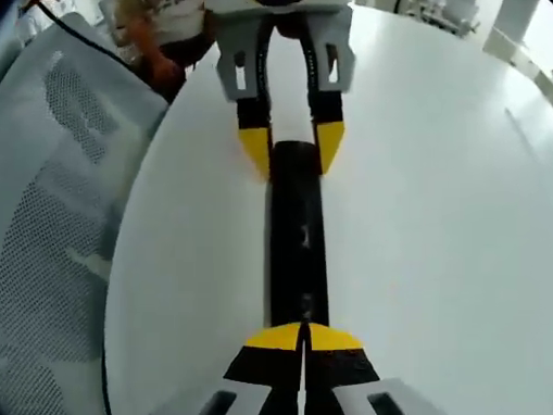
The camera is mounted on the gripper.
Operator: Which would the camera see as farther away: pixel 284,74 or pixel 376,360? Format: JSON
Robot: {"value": "pixel 284,74"}
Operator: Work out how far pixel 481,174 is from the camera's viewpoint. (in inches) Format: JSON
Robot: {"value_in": 7.4}
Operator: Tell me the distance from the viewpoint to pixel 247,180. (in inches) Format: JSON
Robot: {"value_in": 7.8}
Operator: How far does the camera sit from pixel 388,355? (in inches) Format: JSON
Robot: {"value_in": 5.0}
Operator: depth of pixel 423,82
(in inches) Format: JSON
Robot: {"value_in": 10.5}
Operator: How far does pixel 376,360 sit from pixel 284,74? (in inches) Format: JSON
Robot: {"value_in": 13.0}
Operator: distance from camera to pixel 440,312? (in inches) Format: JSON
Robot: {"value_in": 5.4}
